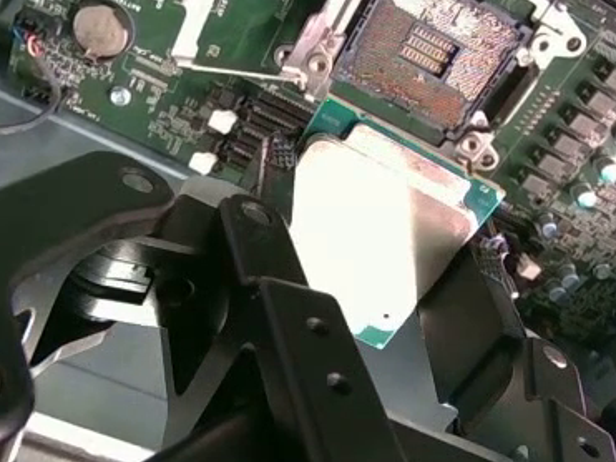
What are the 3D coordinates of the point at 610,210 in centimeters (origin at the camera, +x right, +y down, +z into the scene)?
(13.4, -0.9, 28.7)

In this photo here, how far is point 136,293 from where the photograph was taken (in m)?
0.116

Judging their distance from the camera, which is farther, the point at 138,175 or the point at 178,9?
the point at 178,9

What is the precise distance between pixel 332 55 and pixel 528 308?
0.158m

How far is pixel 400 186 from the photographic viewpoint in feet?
0.530

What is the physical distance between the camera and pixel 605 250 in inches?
11.75

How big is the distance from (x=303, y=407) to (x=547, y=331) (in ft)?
0.907

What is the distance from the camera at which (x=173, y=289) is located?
118mm

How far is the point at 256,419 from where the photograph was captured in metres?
0.082

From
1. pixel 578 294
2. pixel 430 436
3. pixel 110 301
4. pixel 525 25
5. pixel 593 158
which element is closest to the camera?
pixel 430 436

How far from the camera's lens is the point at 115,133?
0.918ft

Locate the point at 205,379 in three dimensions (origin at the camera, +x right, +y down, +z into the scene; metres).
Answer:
(-0.016, 0.024, 0.105)

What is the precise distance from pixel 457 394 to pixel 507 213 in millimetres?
169

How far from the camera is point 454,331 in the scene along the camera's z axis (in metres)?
0.145

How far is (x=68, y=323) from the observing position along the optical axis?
11.2 cm

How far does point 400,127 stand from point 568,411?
0.588ft

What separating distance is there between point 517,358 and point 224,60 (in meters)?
0.178

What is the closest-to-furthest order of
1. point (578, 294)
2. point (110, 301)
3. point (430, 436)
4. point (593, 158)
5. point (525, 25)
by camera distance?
point (430, 436)
point (110, 301)
point (525, 25)
point (593, 158)
point (578, 294)

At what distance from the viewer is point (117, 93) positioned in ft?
0.876

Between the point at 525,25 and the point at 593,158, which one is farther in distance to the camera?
the point at 593,158

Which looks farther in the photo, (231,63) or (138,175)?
(231,63)

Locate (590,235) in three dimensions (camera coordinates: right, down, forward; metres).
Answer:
(0.128, 0.002, 0.295)

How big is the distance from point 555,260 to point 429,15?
13.0 centimetres
